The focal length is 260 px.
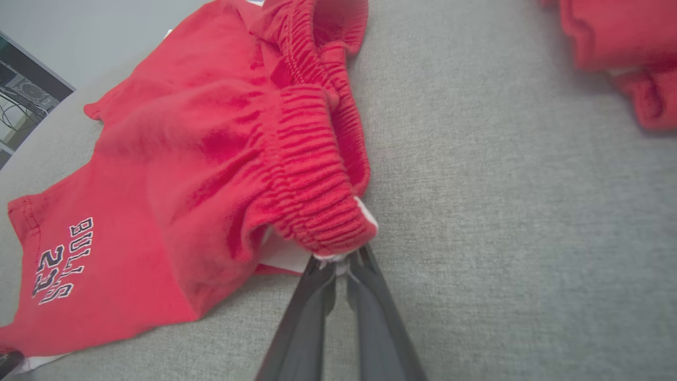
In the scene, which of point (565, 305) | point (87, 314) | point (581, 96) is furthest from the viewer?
point (87, 314)

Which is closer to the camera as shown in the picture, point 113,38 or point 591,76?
point 591,76

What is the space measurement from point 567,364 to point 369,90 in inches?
5.38

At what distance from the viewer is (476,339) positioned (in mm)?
82

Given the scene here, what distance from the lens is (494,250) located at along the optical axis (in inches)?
3.52

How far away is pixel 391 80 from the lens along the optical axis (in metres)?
0.14

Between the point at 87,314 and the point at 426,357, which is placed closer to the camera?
the point at 426,357

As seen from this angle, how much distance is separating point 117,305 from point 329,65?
160mm

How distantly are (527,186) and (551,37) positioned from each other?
78 mm

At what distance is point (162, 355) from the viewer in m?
0.12

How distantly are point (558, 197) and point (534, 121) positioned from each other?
1.31 inches

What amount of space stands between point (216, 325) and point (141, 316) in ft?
0.13

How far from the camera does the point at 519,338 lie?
0.08 metres

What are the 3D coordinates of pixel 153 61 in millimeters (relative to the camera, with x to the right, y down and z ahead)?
(-154, -107, 215)

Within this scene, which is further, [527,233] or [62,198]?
[62,198]

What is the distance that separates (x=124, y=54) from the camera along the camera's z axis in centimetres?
70.7

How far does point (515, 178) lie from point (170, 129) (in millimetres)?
147

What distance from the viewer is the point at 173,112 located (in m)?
0.12

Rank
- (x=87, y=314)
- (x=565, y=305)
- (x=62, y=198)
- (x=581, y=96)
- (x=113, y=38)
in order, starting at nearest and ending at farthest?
(x=565, y=305)
(x=581, y=96)
(x=87, y=314)
(x=62, y=198)
(x=113, y=38)

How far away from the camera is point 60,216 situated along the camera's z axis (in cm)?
18.1

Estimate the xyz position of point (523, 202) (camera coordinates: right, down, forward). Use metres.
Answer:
(0.067, 0.005, 0.092)

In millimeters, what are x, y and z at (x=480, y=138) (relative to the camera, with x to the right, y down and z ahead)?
(60, -21, 107)

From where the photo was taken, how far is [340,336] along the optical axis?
0.09 metres
